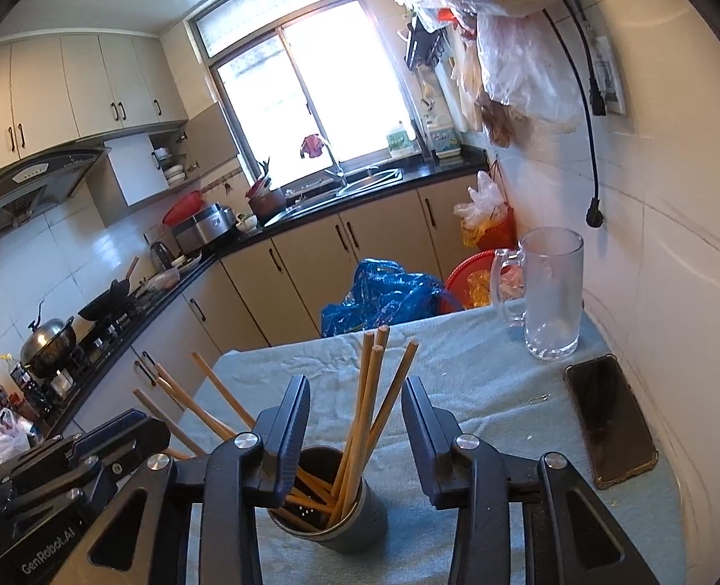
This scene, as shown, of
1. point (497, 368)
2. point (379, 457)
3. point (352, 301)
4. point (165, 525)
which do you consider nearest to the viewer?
point (165, 525)

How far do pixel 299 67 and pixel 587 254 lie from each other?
188.6 centimetres

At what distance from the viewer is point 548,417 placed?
262 mm

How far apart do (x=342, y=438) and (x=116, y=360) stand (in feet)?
3.226

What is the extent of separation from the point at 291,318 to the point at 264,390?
122.9 centimetres

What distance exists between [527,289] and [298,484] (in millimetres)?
320

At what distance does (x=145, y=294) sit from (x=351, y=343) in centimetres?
134.1

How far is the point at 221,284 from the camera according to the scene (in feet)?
4.943

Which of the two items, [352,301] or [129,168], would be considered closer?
[352,301]

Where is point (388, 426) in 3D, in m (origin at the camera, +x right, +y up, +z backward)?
(0.035, -0.161, -0.338)

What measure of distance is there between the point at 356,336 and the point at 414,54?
4.422 feet

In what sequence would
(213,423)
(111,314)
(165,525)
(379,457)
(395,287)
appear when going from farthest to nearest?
(111,314) → (395,287) → (379,457) → (213,423) → (165,525)

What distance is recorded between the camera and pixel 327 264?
1475 millimetres

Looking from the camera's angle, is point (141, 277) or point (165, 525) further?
point (141, 277)

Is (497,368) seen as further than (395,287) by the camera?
No

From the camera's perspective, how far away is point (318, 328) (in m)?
1.701

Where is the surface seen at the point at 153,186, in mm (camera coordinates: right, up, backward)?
(-1202, 636, -1384)

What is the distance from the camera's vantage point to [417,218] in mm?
1303

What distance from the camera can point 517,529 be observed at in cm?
17.7

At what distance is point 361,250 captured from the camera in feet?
4.637

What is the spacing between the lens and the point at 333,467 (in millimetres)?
219

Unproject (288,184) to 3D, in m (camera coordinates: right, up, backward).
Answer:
(-0.483, 0.736, -1.922)

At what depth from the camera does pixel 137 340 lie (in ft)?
3.038
